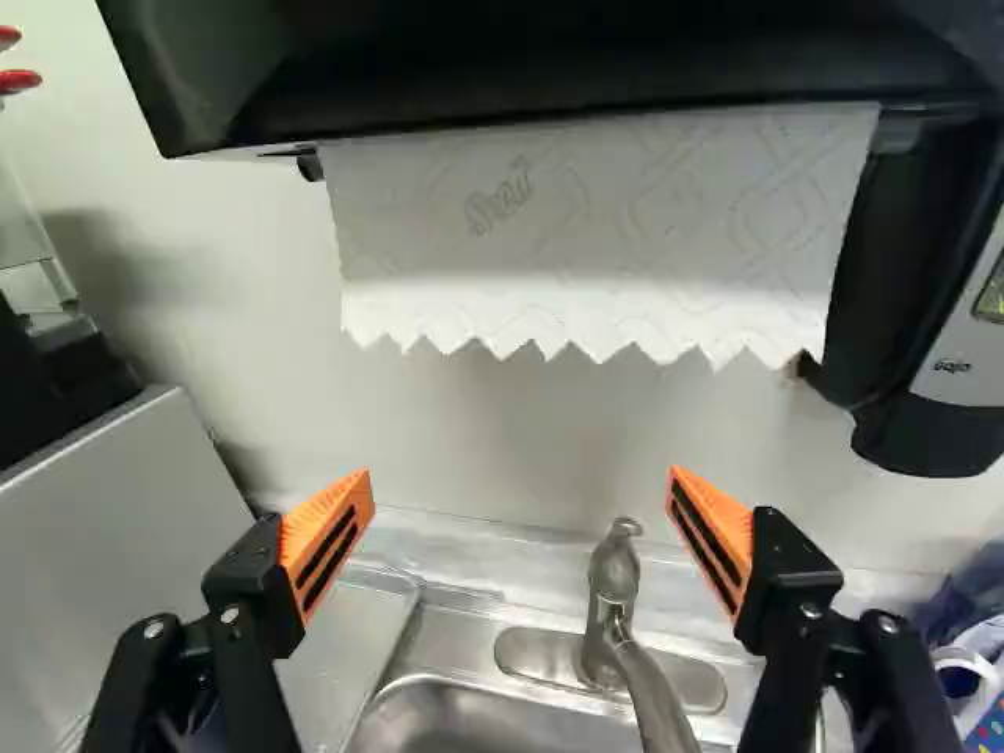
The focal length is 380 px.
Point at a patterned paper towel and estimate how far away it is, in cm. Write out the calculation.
Location: (667, 234)
Endpoints: (341, 257), (842, 233)
Apparent size = sqrt((842 - 341)^2 + (257 - 233)^2) = 502 px
Physical size: about 19.9 cm
Depth = focal length * physical size / apparent size = 380 * 19.9 / 502 = 15.1 cm
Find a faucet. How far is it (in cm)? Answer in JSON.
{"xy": [647, 683], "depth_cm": 26.2}
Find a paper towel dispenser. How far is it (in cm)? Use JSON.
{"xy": [935, 283], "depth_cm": 20.5}
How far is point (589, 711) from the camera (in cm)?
40.5
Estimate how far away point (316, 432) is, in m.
0.501
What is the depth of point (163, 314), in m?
0.455
